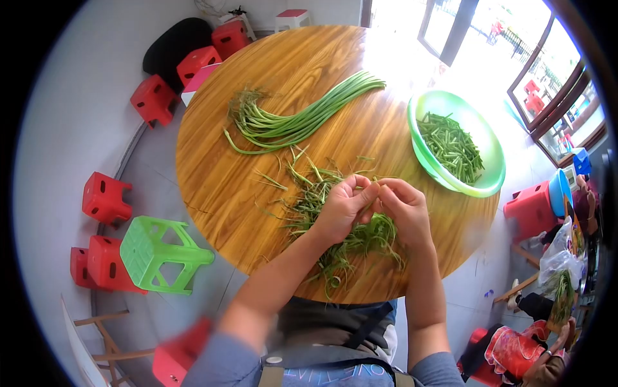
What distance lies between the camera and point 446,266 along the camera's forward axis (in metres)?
0.34

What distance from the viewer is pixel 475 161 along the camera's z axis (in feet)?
1.27

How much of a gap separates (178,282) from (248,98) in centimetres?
100.2

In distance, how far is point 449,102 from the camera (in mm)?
405

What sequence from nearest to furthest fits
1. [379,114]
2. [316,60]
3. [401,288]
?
[401,288] < [379,114] < [316,60]

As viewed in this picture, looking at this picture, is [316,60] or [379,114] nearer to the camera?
[379,114]

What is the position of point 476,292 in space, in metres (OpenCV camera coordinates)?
(1.136, 0.647, 0.912)

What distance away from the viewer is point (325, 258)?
35.4 centimetres

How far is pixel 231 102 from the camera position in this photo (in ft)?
1.62

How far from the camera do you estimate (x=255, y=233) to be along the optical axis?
1.280 feet

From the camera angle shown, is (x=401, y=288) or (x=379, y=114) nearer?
(x=401, y=288)

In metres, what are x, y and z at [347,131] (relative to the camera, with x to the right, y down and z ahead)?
(0.078, -0.161, 0.444)

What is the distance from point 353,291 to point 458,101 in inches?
21.60

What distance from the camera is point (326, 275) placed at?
1.137 ft

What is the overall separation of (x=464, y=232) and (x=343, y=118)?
403mm

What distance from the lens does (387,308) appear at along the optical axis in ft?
1.55

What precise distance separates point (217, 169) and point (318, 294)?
36.4cm

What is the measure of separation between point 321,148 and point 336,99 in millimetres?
142

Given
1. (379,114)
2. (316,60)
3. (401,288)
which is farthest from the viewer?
(316,60)

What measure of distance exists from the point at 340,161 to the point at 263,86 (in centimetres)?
34.7

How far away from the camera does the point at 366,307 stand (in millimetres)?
474

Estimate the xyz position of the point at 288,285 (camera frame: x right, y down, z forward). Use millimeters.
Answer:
(-42, 140, 299)
